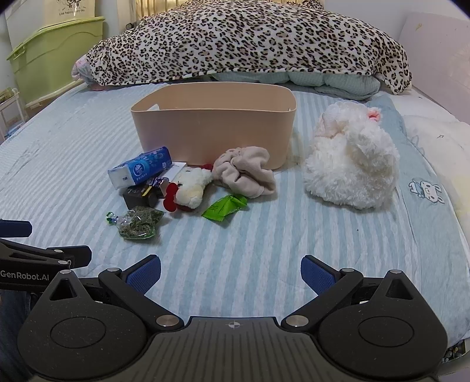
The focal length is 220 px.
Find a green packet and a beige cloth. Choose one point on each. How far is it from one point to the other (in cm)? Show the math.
Green packet: pixel (229, 204), depth ≈ 29.9 cm
Beige cloth: pixel (238, 169), depth ≈ 30.9 cm
Offset in the image plane ≈ 5.3 cm
Depth offset = 30.9 - 29.9 = 1.0 cm
Total distance = √(offset in the image plane² + depth offset²) = √(5.3² + 1.0²) = 5.4 cm
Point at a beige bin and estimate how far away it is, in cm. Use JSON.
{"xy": [201, 120], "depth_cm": 31.5}
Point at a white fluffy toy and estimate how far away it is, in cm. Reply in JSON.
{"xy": [351, 166], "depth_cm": 28.8}
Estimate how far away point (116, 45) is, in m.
0.694
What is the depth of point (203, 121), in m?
0.316
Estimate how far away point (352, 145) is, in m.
0.271
